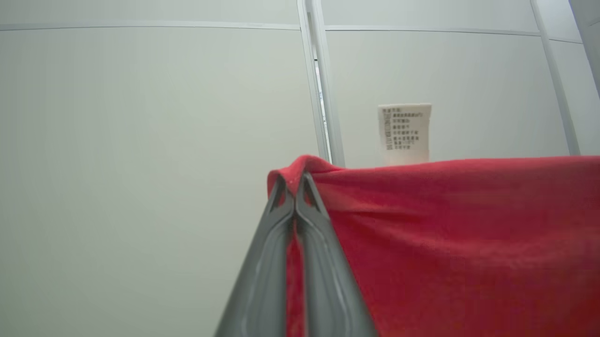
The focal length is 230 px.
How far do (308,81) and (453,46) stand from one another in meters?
0.574

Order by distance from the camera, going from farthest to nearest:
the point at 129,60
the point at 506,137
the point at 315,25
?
the point at 506,137 → the point at 315,25 → the point at 129,60

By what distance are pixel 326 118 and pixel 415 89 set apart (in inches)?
13.15

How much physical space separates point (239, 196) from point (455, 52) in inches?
35.29

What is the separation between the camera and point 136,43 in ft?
1.954

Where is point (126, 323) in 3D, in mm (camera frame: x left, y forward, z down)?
(410, 514, 386)

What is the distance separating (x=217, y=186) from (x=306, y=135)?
0.287 m

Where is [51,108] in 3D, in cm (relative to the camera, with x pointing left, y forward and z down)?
(60.8, 52.7, -12.4)

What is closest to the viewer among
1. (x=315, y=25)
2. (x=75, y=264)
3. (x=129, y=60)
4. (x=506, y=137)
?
(x=75, y=264)

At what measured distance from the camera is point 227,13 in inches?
26.24

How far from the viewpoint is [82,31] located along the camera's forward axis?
0.564m

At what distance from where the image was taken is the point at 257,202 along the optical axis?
2.042 ft

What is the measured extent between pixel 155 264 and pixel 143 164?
0.249 metres

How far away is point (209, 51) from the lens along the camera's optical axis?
64.1 centimetres

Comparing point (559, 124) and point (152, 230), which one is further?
point (559, 124)

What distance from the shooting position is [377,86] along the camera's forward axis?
2.453 feet

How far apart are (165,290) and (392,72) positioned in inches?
35.59

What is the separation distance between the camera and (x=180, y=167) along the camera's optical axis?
58.6cm

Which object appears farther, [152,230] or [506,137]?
[506,137]

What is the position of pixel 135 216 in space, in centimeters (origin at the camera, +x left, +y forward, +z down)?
(40.1, 54.7, 13.6)

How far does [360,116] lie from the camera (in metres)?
0.727

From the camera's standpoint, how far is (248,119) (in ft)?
2.116

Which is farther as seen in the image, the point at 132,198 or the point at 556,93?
the point at 556,93
